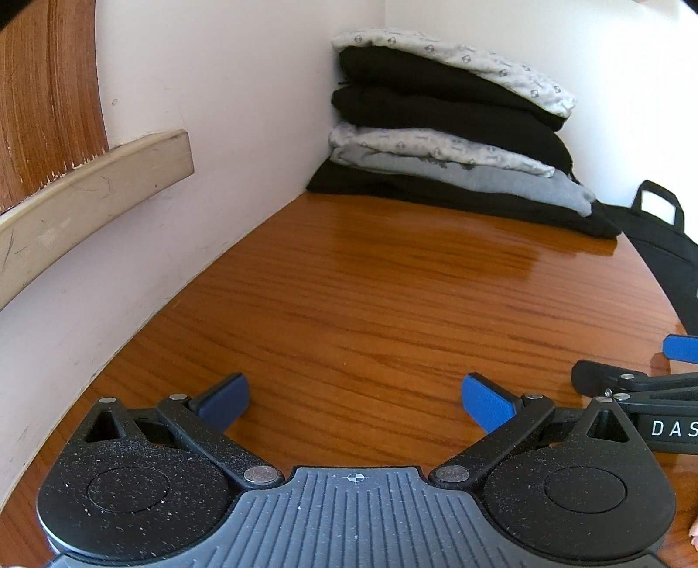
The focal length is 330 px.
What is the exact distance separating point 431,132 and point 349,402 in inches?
12.97

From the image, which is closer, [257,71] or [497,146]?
[257,71]

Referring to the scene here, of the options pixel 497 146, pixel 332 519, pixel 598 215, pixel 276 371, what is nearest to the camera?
pixel 332 519

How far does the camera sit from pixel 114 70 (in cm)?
11.1

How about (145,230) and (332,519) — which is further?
(145,230)

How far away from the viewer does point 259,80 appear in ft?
0.78

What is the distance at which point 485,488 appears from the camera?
0.175 feet

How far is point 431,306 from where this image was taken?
20.4cm

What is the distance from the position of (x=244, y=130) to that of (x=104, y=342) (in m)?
0.20

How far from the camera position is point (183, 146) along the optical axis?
0.479 ft

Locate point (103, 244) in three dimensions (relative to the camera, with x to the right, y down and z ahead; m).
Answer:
(-0.143, -0.031, 0.146)

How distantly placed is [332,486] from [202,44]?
0.855ft

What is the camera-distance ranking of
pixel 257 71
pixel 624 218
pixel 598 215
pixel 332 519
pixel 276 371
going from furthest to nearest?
1. pixel 624 218
2. pixel 598 215
3. pixel 257 71
4. pixel 276 371
5. pixel 332 519

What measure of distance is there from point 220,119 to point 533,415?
0.865 feet

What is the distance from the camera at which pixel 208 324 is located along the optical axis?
0.638 ft

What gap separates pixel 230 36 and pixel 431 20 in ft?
1.62

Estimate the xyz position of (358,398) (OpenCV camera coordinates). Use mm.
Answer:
(1, 47, 153)

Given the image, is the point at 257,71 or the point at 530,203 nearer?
the point at 257,71

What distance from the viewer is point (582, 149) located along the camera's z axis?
20.50 inches

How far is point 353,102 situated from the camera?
36.2 cm

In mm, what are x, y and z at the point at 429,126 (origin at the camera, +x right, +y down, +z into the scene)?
(88, -203, 349)

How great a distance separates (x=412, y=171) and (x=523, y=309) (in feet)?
0.72

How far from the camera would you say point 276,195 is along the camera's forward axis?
12.37 inches
